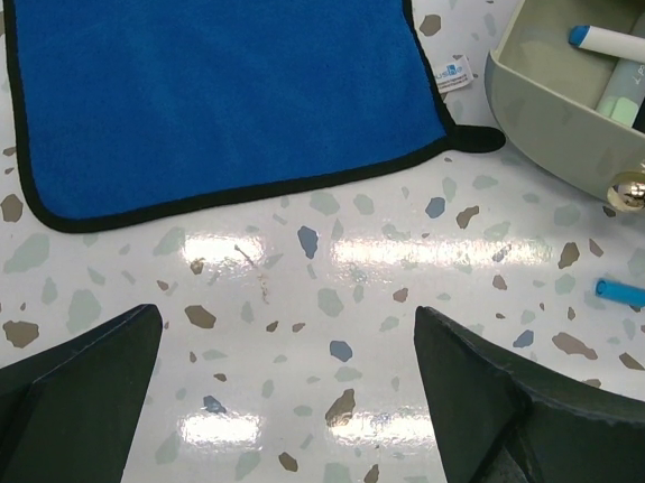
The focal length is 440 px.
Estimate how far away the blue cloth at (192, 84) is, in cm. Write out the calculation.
Physical size ~ 28.6 cm
Opposite edges: (13, 105), (426, 58)
Size in the image = sqrt((426 - 13)**2 + (105 - 58)**2) = 416 px
Distance from the camera = focal length * physical size / size in the image = 440 * 28.6 / 416 = 30.2 cm
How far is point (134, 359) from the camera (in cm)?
12.5
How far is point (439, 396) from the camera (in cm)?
12.0
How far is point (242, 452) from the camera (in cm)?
27.0
